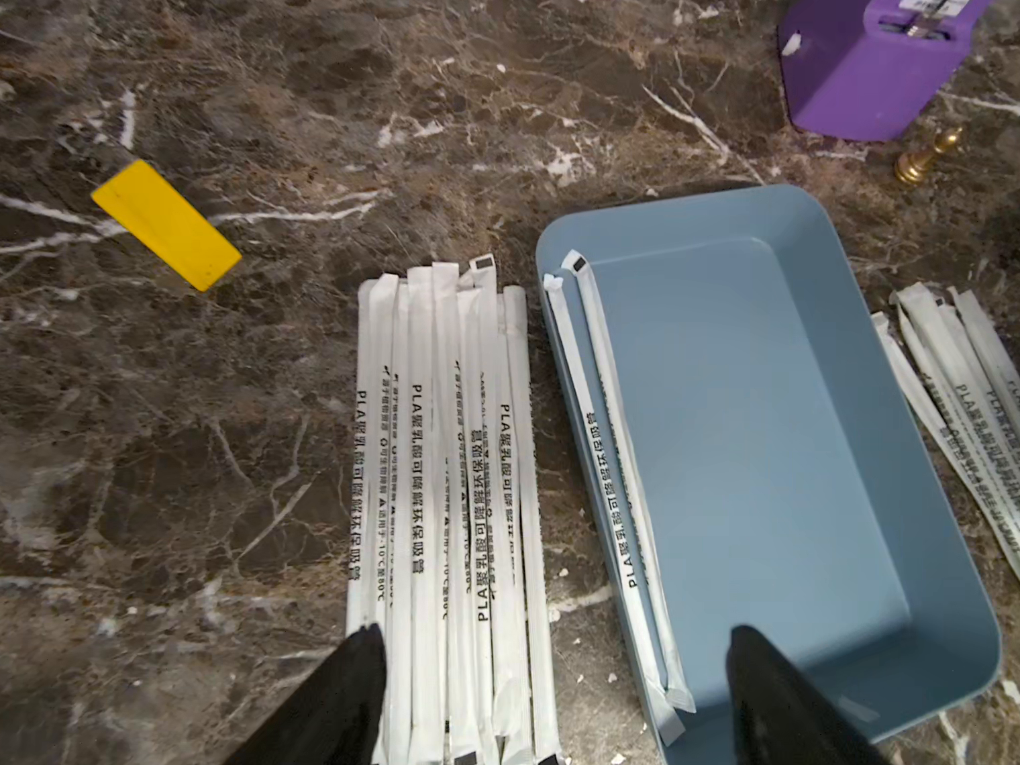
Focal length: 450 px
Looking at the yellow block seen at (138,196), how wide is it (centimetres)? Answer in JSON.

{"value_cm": 2.9}

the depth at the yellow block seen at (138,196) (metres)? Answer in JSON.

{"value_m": 0.226}

